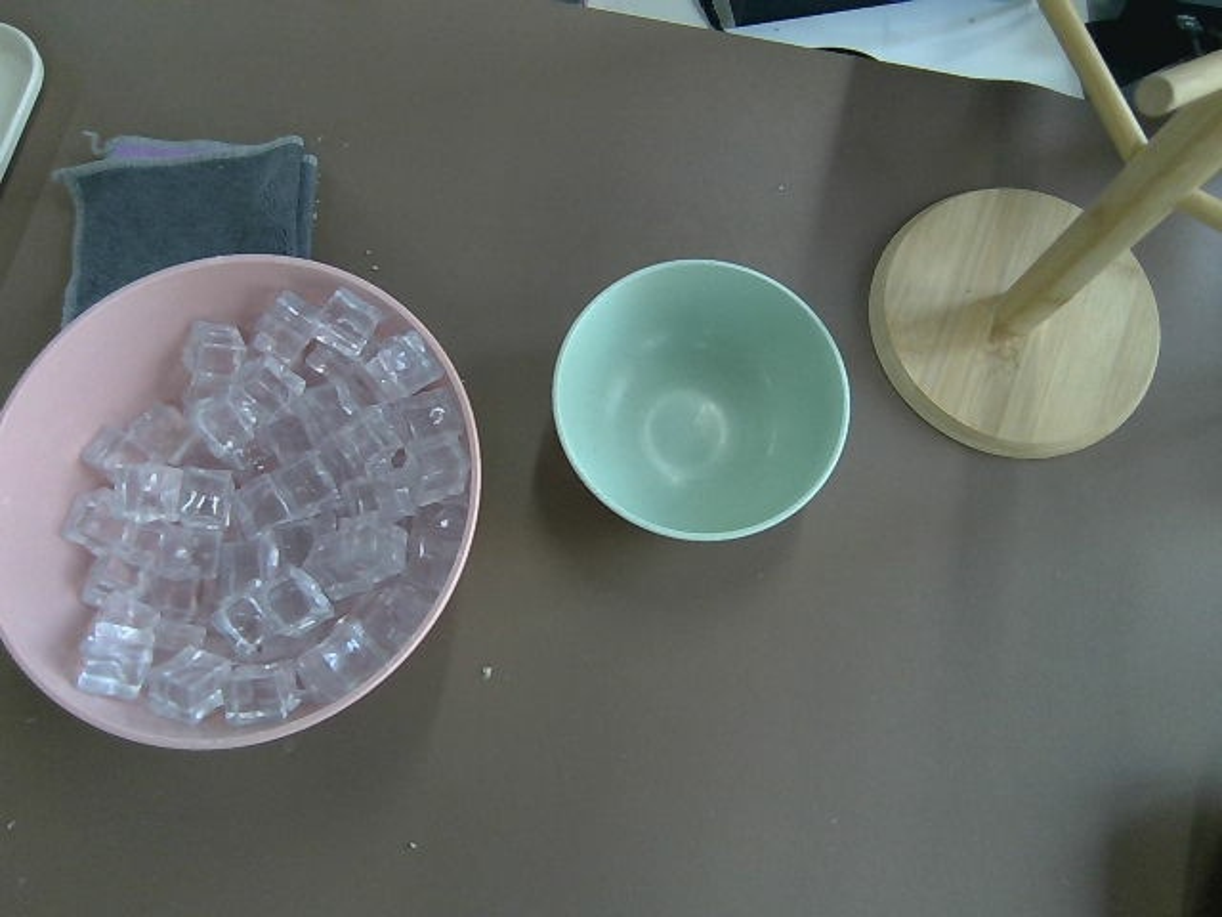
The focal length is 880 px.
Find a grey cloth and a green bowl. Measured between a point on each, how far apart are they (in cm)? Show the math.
Grey cloth: at (159, 205), depth ≈ 47.5 cm
Green bowl: at (701, 383), depth ≈ 44.4 cm
Offset across the image ≈ 30.5 cm
Depth offset = 47.5 - 44.4 = 3.1 cm
Straight-line distance = √(offset across the image² + depth offset²) = √(30.5² + 3.1²) = 30.7 cm
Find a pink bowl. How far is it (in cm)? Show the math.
Location: (117, 362)
Opposite edges: (240, 256), (240, 746)
Span in the image = 746 - 256 = 490 px
True span ≈ 19.8 cm
Depth = focal length × true span / span in the image = 880 × 19.8 / 490 = 35.6 cm
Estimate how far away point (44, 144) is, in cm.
49.5
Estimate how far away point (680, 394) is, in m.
0.444
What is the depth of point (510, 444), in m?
0.452
